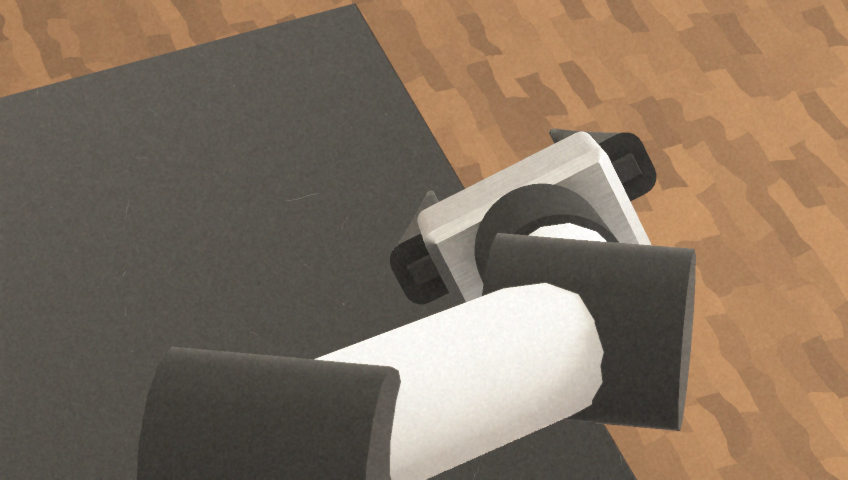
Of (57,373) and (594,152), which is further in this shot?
(57,373)

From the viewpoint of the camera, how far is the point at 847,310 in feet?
7.927

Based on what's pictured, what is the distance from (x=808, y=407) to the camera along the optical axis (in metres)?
2.322

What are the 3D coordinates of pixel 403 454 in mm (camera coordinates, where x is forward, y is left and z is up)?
(688, 6, -61)

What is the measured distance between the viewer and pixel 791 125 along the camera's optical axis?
262.9 centimetres

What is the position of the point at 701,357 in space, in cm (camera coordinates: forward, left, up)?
(237.9, -27.4, -11.6)

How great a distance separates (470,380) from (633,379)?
0.066 metres

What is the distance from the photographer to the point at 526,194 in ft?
2.919

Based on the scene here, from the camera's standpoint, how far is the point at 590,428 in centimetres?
144.4

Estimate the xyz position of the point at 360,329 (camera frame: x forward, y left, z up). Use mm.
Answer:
(1516, 40, -56)

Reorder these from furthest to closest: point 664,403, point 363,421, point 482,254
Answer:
point 482,254 > point 664,403 > point 363,421

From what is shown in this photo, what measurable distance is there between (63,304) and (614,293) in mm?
849

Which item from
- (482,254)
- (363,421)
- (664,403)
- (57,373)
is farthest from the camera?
(57,373)

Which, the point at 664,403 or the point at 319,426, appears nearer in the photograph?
the point at 319,426

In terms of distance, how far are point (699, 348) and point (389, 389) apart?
68.46 inches

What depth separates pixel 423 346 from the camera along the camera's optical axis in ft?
2.319

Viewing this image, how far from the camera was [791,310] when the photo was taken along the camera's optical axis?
2.420 m

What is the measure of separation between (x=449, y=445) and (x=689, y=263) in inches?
4.19

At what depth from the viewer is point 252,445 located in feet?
2.144

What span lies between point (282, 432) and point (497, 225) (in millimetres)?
237

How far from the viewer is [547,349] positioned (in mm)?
731

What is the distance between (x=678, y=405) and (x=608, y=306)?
0.125 ft

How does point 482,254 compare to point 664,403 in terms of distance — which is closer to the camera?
point 664,403
